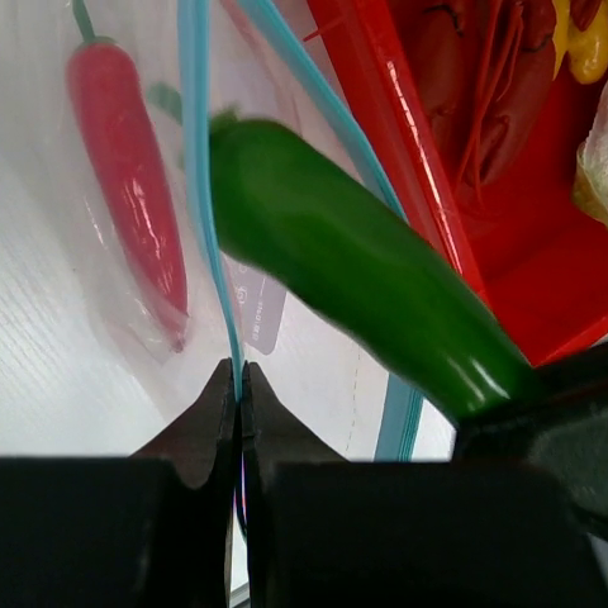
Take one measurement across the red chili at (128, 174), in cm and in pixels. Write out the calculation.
Real size ≈ 3.5 cm
Edges: (98, 183), (164, 164)
Size in pixels = √((164 − 98)² + (183 − 164)²) = 69 px
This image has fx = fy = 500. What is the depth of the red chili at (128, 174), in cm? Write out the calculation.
Distance = focal length × real size / size in pixels = 500 × 3.5 / 69 = 25.4 cm
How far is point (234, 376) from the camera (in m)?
0.126
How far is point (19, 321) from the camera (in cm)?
26.9
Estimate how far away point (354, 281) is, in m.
0.107
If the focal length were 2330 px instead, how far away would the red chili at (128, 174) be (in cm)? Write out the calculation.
Distance = focal length × real size / size in pixels = 2330 × 3.5 / 69 = 118.2 cm
